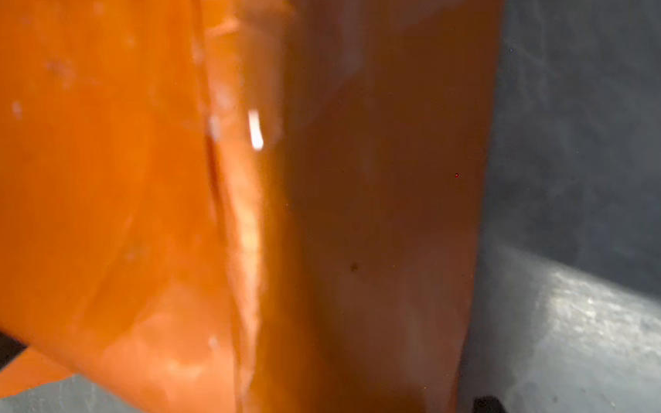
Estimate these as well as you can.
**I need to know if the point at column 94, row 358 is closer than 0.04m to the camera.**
no

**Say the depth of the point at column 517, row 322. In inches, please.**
about 5.1in

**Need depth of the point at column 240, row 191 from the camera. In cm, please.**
about 6.3cm

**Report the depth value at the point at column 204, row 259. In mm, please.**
about 69mm

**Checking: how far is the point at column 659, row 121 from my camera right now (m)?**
about 0.095m

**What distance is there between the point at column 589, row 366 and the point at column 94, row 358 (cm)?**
about 10.3cm

